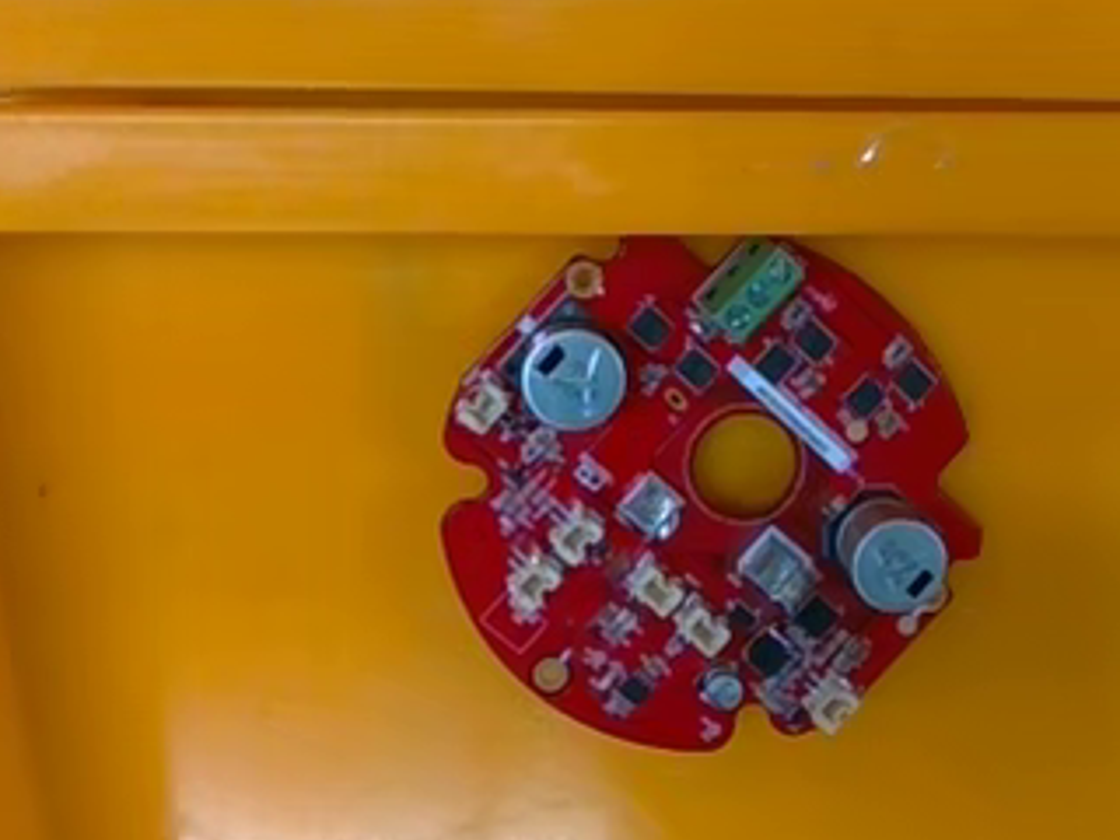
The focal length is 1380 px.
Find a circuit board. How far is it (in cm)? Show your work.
Location: (589, 544)
Endpoints: (534, 686), (876, 298)
Span in pixels = √((876 - 534)² + (686 - 298)²) = 517 px
True span ≈ 9.0 cm
Depth = focal length · true span / span in pixels = 1380 · 9.0 / 517 = 24.0 cm
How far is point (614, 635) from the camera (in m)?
0.24
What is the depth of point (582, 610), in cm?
24.0
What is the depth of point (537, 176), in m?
0.17
